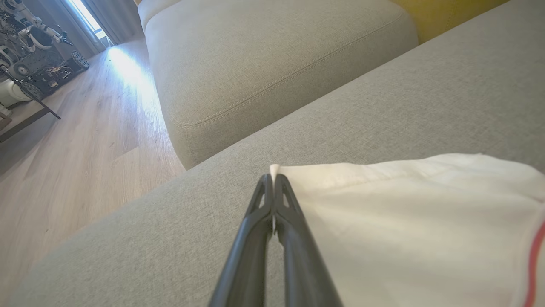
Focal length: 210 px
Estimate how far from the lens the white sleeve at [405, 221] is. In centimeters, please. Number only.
12.3
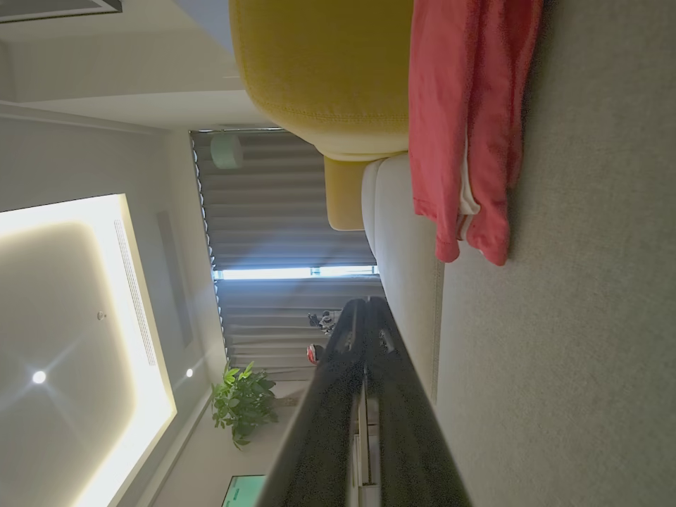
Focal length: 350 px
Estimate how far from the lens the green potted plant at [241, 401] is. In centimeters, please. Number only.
344.8
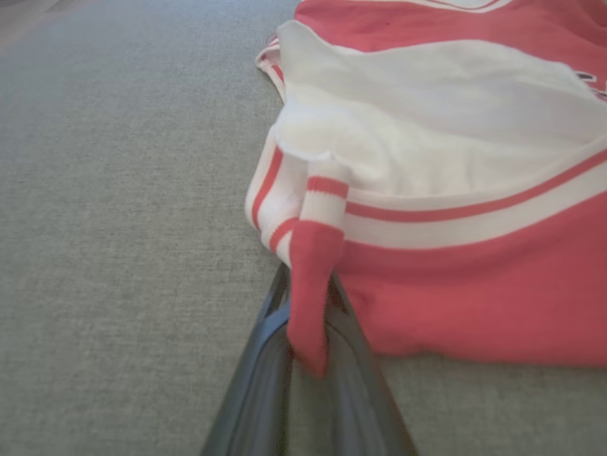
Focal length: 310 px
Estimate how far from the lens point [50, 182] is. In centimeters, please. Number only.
13.4
